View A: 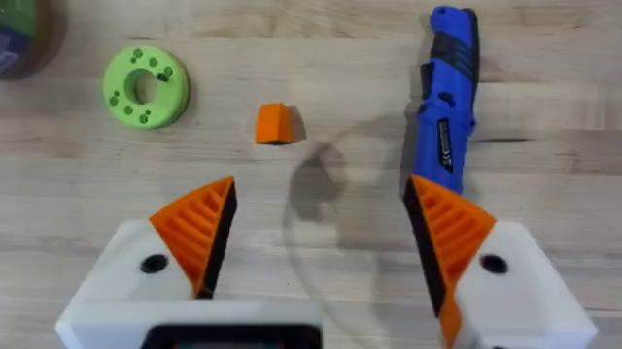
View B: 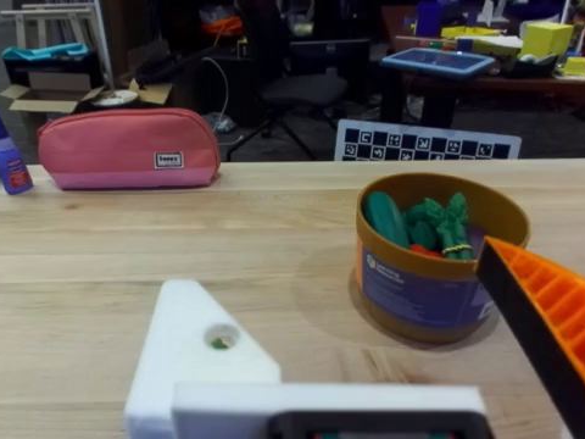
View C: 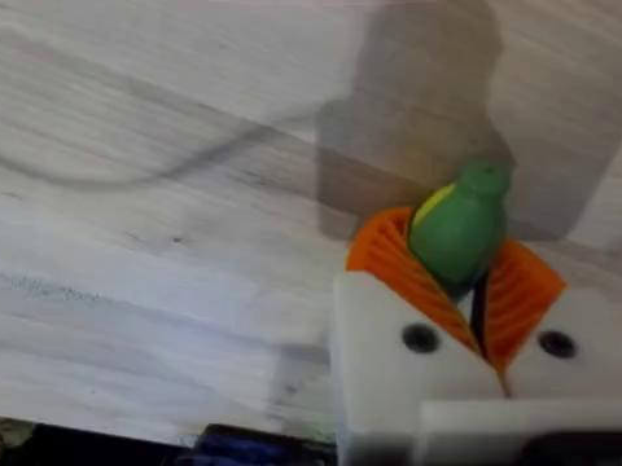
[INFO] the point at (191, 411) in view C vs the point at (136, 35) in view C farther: The point at (191, 411) in view C.
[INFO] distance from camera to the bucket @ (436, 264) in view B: 31.8 centimeters.
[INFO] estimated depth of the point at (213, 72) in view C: 15.8 centimeters.
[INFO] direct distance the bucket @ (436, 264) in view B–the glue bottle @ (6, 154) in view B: 55.4 centimeters.
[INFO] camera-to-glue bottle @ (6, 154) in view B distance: 57.1 centimeters.
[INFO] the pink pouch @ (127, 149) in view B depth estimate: 56.6 centimeters.
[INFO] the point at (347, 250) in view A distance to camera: 38.3 centimeters.
